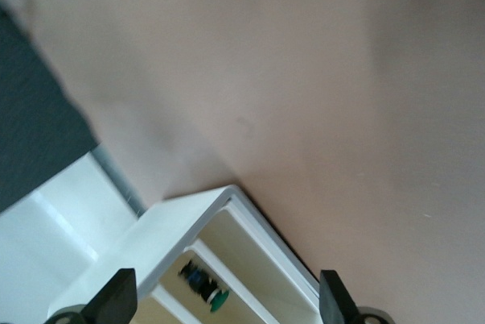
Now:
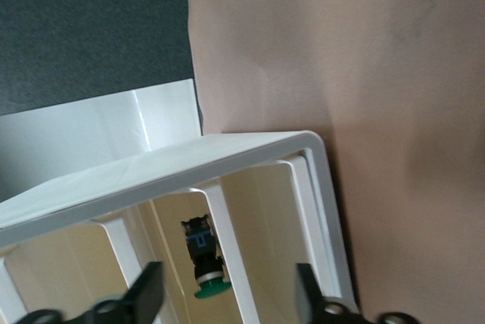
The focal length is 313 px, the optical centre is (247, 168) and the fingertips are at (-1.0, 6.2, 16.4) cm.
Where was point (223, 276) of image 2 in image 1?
[220, 289]
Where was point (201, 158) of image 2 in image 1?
[180, 228]
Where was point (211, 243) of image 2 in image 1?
[202, 275]
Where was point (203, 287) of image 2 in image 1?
[212, 304]
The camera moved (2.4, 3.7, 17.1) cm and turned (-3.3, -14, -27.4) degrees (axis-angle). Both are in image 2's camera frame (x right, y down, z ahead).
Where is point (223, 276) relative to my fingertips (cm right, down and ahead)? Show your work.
In image 1: (220, 289)
Lens distortion: small
Without the rotation = (220, 289) rotated by (3.3, 14, 27.4) degrees = (247, 261)
Shift in x = 247 - 223 = 24 px
Pixels from centre = 247 - 247 = 0 px
Depth = (focal length * move right - pixels from centre * move ahead) / shift = (313 * 2.4 - 0 * 17.1) / 24 = (751.2 - 0) / 24 = 751.2 / 24 = 31.3 cm
Right of the camera = (x - centre x) * depth / focal length = (223 - 247) * 31.3 / 313 = -2.4 cm
Down from the camera = (y - centre y) * depth / focal length = (276 - 168) * 31.3 / 313 = 10.8 cm
From the fingertips = (right, down, depth) - fingertips = (-2.4, 10.8, 31.3) - (-1.0, 6.2, 16.4) = (-1.4, 4.6, 14.9) cm
Is that point where the fingertips would close? no
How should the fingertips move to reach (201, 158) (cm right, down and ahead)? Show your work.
In image 1: (180, 228)
Lens distortion: small
Without the rotation = (180, 228) rotated by (3.3, 14, 27.4) degrees = (240, 190)
Shift in x = 240 - 201 = 39 px
Pixels from centre = 240 - 247 = -7 px
Depth = (focal length * move right - pixels from centre * move ahead) / shift = (313 * 2.4 - (-7) * 17.1) / 39 = (751.2 - (-119.7)) / 39 = 870.9 / 39 = 22.3 cm
Right of the camera = (x - centre x) * depth / focal length = (201 - 247) * 22.3 / 313 = -3.3 cm
Down from the camera = (y - centre y) * depth / focal length = (158 - 168) * 22.3 / 313 = -0.7 cm
From the fingertips = (right, down, depth) - fingertips = (-3.3, -0.7, 22.3) - (-1.0, 6.2, 16.4) = (-2.3, -6.9, 5.9) cm
Is that point where the fingertips would close? no
